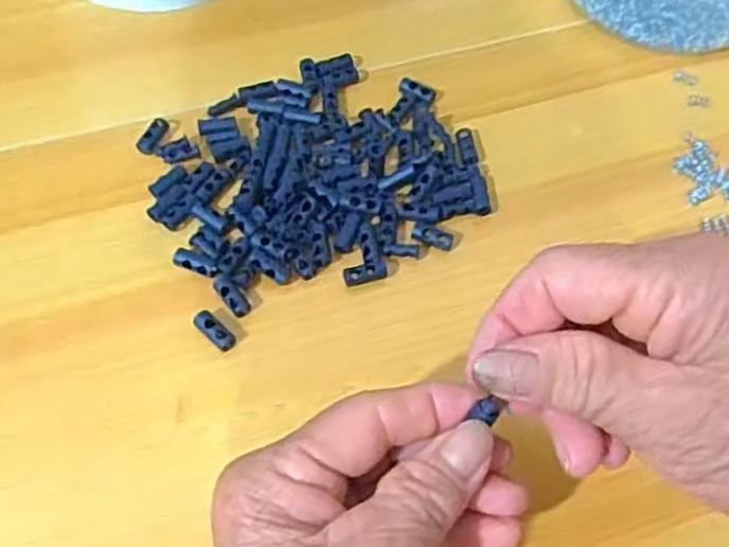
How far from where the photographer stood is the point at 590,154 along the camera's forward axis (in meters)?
0.363

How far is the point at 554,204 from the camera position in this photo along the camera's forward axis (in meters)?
0.347

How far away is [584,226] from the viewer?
1.118 feet

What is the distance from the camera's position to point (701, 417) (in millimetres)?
189

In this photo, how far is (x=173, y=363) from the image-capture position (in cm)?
29.8

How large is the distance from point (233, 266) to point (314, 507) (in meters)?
0.128

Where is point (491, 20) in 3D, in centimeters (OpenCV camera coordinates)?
(6.8, -13.5, 40.4)

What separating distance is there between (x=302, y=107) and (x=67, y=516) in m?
0.204

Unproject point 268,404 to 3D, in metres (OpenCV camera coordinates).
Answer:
(-0.037, 0.050, 0.289)

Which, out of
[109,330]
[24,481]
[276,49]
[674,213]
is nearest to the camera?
[24,481]

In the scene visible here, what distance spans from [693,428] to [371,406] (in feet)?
0.293

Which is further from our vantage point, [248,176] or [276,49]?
[276,49]

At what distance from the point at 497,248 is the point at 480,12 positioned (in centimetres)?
14.9

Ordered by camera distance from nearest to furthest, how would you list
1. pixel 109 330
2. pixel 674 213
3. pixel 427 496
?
1. pixel 427 496
2. pixel 109 330
3. pixel 674 213

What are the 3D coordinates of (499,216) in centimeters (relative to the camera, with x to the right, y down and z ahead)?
(6.1, -2.5, 33.9)

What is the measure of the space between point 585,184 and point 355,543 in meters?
0.217

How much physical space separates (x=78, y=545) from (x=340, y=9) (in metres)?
0.283

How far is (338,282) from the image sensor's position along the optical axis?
317 millimetres

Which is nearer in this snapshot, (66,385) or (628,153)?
(66,385)

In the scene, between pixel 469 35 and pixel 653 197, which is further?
pixel 469 35

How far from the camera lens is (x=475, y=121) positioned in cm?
36.5

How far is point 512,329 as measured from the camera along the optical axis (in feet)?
0.727

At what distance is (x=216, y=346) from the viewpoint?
0.972 ft
